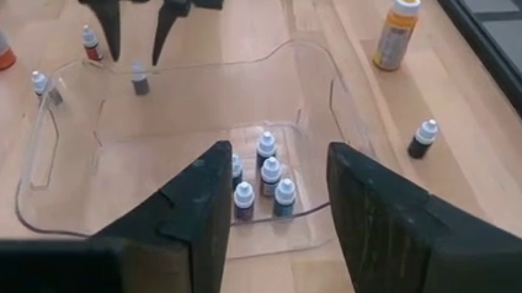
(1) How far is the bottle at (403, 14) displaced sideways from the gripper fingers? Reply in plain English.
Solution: Lining my fingers up with the bottle at (403, 14) takes a sideways move of 17.2 cm to the right.
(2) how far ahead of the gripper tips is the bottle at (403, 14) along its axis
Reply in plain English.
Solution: The remaining forward travel before the fingers are even with the bottle at (403, 14) is 36.5 cm.
